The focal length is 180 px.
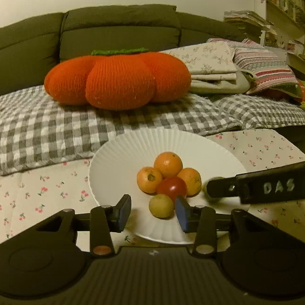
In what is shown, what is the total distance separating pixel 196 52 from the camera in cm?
57.3

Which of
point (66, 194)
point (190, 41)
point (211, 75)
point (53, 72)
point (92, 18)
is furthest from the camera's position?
point (190, 41)

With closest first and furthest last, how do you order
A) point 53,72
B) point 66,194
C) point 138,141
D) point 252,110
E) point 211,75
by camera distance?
1. point 66,194
2. point 138,141
3. point 53,72
4. point 252,110
5. point 211,75

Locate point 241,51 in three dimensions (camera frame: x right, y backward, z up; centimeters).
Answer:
(35.2, -54.3, 40.2)

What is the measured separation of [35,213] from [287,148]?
519 millimetres

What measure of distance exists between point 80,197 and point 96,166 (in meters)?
0.05

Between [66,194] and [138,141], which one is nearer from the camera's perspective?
[66,194]

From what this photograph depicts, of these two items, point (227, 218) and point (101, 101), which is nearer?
point (227, 218)

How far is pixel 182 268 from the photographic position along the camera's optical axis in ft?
0.16

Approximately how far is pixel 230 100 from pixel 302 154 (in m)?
0.28

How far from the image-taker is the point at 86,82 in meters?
0.27

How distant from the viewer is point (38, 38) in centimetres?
54.8

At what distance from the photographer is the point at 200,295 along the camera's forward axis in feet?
0.12

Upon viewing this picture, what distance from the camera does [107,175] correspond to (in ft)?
0.70

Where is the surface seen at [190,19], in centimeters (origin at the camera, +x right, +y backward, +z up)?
(21.0, -74.7, 73.9)

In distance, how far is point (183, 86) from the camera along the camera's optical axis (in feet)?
1.14

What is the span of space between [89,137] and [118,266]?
265 millimetres

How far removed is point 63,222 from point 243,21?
133.2 cm

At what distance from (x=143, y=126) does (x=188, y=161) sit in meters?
0.11

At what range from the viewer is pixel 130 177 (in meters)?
0.23

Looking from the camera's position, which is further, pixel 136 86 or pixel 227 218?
pixel 136 86

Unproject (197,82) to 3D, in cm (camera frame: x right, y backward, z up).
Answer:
(14.6, -51.7, 22.5)

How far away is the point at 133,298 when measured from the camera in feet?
0.12
